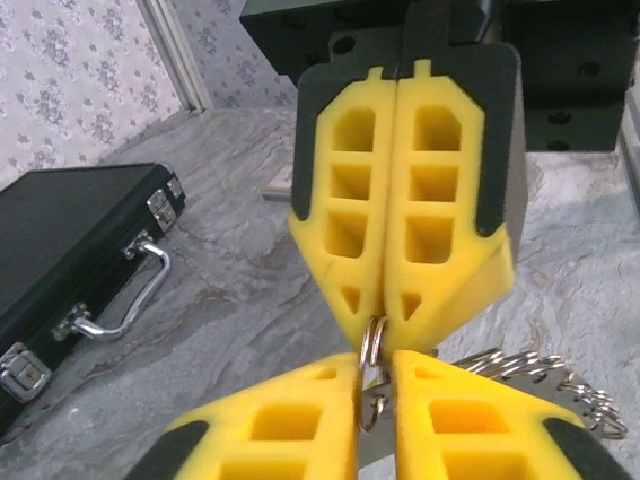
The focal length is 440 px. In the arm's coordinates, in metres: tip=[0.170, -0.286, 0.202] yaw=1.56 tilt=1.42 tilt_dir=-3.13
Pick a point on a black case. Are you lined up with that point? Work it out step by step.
Black case: at (69, 220)
Where the gripper would land, going straight down: (376, 387)
Error right in the image ≈ -0.311 m
Error up in the image ≈ 0.279 m
Image right, in the arm's axes = (cos(yaw), sin(yaw)) = (cos(1.56), sin(1.56)) = (0.011, 1.000)
Image up, in the arm's axes = (-sin(yaw), cos(yaw)) = (-1.000, 0.011)
Move = error right × image right + error up × image up = -0.311 × (0.011, 1.000) + 0.279 × (-1.000, 0.011) = (-0.282, -0.308) m
Goal = tip + move = (0.170, -0.286) + (-0.282, -0.308) = (-0.112, -0.594) m
Distance to move = √((-0.282)² + (-0.308)²) = 0.418 m
Lined up (within 0.02 m)? 0.418 ≥ 0.02, so no
